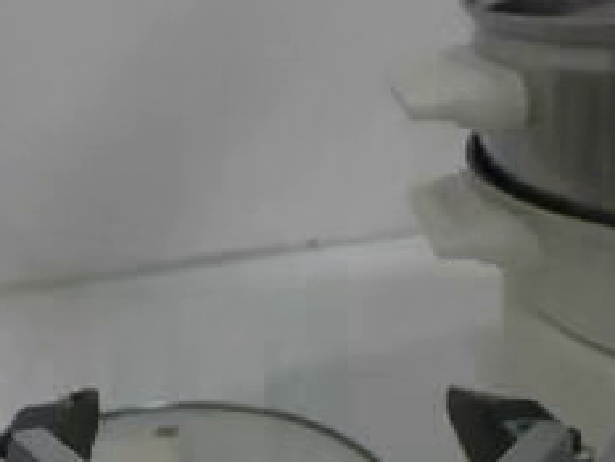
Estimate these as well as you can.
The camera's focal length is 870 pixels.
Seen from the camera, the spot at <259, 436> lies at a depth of forty-eight centimetres.
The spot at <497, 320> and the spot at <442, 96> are twenty-six centimetres apart.
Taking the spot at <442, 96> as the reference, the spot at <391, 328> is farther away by twenty-four centimetres.
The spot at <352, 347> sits fifty-six centimetres from the camera.
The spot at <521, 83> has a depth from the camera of thirty-four centimetres.
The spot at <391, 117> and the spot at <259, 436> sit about thirty-one centimetres from each other.
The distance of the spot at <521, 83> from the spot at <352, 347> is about twenty-seven centimetres.
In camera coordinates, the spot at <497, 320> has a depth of fifty-eight centimetres.
